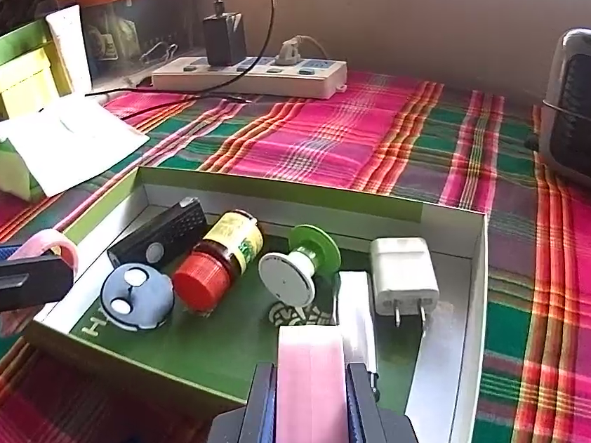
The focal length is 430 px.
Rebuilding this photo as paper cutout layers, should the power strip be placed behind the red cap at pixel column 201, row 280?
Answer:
yes
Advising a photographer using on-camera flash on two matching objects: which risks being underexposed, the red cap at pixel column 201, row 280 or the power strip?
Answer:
the power strip
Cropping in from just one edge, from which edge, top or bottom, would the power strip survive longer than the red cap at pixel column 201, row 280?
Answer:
bottom
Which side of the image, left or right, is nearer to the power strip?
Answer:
left
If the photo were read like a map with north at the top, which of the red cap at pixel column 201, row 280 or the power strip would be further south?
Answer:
the red cap
